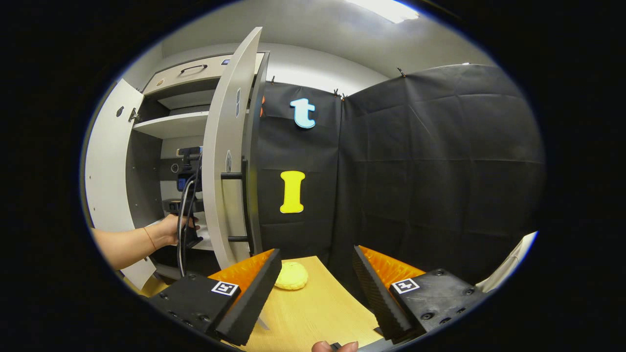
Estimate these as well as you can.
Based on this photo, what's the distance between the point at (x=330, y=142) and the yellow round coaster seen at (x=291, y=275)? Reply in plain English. The point at (x=330, y=142) and the yellow round coaster seen at (x=291, y=275) sit about 104.8 cm from each other.
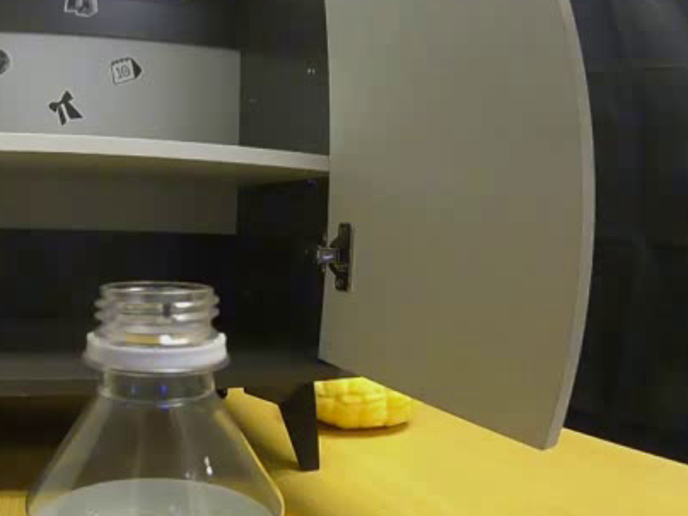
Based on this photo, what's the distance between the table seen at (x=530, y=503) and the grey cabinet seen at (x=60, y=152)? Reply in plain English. The table seen at (x=530, y=503) and the grey cabinet seen at (x=60, y=152) sit about 54.8 cm from each other.
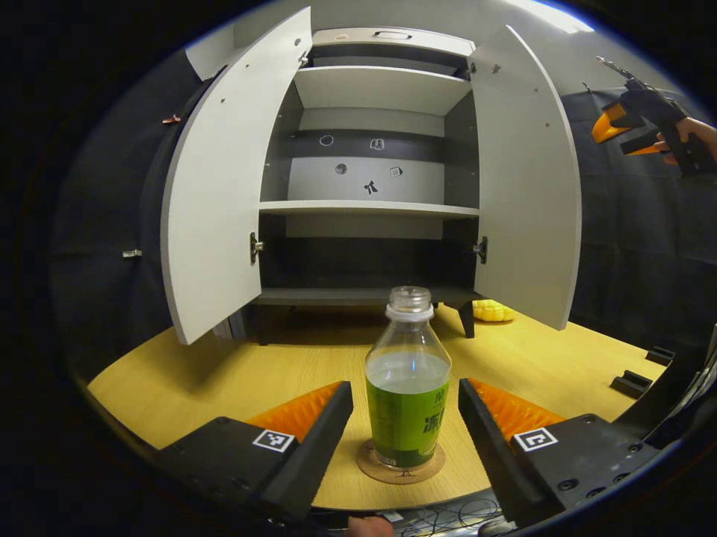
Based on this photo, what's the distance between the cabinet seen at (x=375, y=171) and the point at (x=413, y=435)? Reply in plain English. The cabinet seen at (x=375, y=171) and the point at (x=413, y=435) sit about 74.6 cm from each other.
